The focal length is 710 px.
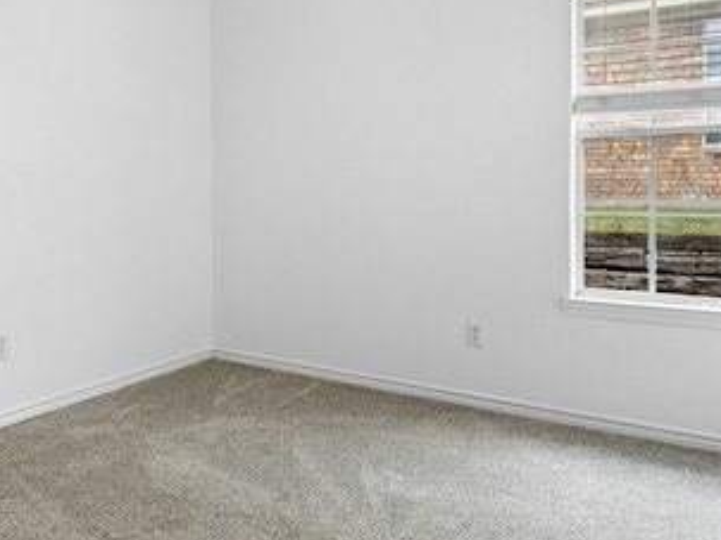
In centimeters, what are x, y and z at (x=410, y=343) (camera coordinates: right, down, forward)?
(23, 37, 386)

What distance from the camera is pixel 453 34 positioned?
11.8 feet

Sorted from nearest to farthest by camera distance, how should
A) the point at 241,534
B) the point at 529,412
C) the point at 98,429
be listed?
the point at 241,534
the point at 98,429
the point at 529,412

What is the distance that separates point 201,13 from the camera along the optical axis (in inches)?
163

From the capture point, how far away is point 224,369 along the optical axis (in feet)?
13.6

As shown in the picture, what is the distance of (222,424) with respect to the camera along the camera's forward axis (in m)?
3.24

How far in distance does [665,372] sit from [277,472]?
68.2 inches

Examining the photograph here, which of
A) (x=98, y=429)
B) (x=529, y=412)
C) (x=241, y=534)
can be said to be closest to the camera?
(x=241, y=534)

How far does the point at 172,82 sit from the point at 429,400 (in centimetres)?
226

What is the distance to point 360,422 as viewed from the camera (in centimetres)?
340

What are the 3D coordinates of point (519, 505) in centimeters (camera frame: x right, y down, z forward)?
(51, 79, 265)

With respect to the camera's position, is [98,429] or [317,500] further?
[98,429]

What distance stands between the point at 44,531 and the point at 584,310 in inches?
97.0

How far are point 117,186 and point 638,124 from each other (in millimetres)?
2525

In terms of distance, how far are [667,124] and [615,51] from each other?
404 mm

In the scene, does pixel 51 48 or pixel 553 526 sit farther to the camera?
pixel 51 48

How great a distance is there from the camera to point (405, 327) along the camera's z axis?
3.87m

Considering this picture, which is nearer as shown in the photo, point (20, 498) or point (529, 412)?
point (20, 498)

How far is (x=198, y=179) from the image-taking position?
422 cm

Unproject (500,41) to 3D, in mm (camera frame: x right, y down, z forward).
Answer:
(649, -1106, 3508)

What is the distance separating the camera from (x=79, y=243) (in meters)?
3.39

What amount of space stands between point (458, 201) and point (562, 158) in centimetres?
52

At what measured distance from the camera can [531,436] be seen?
3365 millimetres
